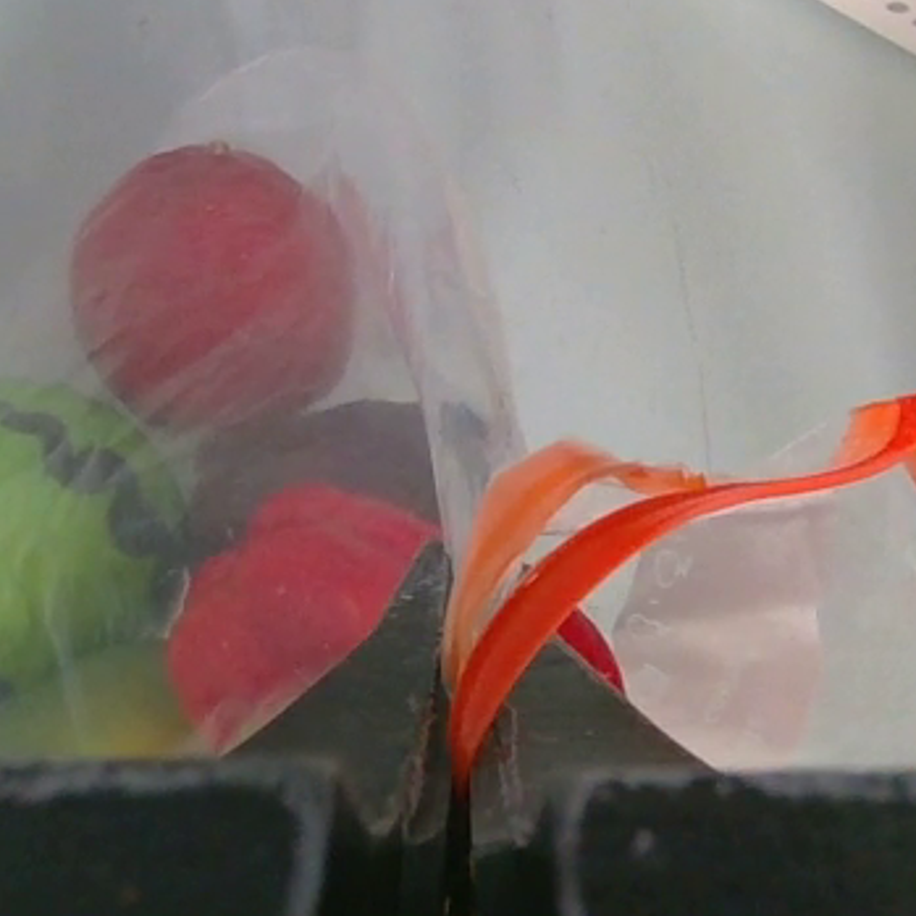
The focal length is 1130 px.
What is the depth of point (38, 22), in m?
0.32
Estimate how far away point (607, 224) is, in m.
0.41
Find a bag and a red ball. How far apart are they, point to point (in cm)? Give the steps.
Bag: at (410, 169), depth ≈ 37.5 cm
Red ball: at (208, 282), depth ≈ 31.0 cm
Offset in the image plane ≈ 6.9 cm
Depth offset = 37.5 - 31.0 = 6.5 cm
Straight-line distance = √(offset in the image plane² + depth offset²) = √(6.9² + 6.5²) = 9.5 cm
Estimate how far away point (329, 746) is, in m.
0.08
